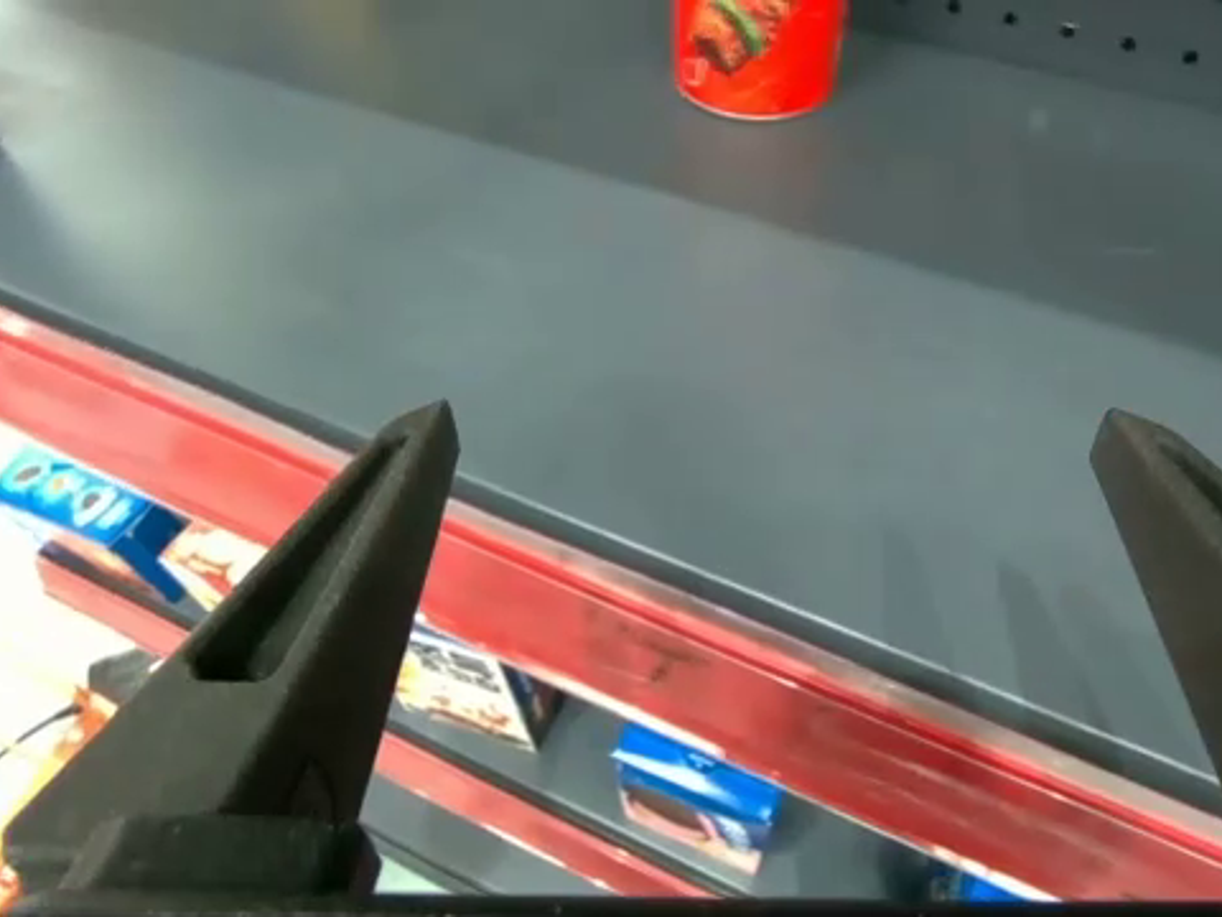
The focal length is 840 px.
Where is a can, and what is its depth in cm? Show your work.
Location: (757, 47)
Endpoints: (675, 59), (838, 59)
Span in pixels = 838 − 675 = 163 px
True span ≈ 6.9 cm
Distance from the camera = focal length × true span ÷ span in pixels = 840 × 6.9 ÷ 163 = 35.6 cm
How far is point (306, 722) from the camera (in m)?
0.077
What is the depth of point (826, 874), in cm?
51.6
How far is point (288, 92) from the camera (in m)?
0.350
